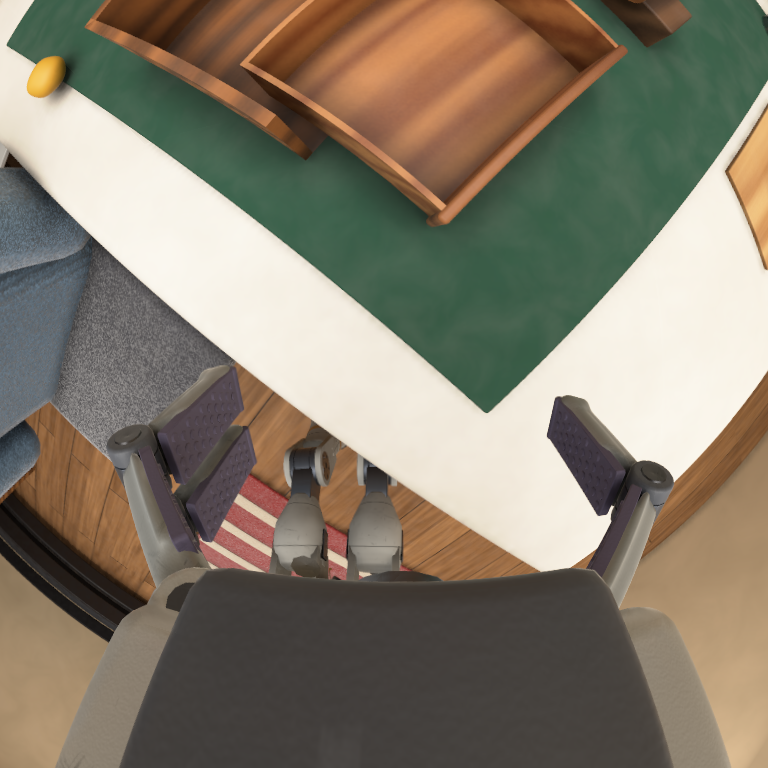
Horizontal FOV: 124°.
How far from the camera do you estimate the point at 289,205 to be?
0.770 ft

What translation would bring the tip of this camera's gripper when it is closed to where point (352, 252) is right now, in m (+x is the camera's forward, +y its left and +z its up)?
(0.118, 0.029, 0.110)

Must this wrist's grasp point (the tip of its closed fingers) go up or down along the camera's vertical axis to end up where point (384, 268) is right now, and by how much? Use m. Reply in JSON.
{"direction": "up", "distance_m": 0.099}

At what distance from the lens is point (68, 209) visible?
0.758ft

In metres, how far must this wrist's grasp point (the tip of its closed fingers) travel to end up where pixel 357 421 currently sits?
0.187

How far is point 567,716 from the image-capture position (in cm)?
1.1

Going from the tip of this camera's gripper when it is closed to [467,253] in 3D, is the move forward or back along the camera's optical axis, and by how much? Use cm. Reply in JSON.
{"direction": "forward", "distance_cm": 11.6}

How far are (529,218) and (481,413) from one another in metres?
0.173

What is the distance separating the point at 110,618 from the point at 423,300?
276.4 cm

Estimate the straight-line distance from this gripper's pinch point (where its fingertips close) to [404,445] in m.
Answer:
0.199

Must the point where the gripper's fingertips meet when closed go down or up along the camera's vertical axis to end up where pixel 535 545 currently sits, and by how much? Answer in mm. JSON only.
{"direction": "down", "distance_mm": 191}

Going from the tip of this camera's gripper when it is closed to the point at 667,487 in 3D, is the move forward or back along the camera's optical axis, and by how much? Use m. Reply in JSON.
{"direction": "back", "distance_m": 0.060}

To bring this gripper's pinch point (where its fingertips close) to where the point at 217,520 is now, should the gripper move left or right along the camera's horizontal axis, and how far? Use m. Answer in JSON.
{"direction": "left", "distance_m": 0.062}

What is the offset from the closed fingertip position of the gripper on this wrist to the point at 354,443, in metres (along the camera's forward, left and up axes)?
(0.196, 0.033, -0.043)

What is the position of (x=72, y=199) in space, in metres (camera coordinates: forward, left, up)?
(0.224, 0.314, 0.186)

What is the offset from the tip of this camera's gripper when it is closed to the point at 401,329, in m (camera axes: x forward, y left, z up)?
(0.141, -0.008, 0.055)

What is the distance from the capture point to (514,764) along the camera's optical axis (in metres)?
0.009

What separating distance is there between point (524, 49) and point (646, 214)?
171 mm

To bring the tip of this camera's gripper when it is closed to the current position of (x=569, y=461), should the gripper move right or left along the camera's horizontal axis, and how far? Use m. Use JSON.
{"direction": "right", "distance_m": 0.060}

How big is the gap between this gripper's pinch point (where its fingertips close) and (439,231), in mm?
171
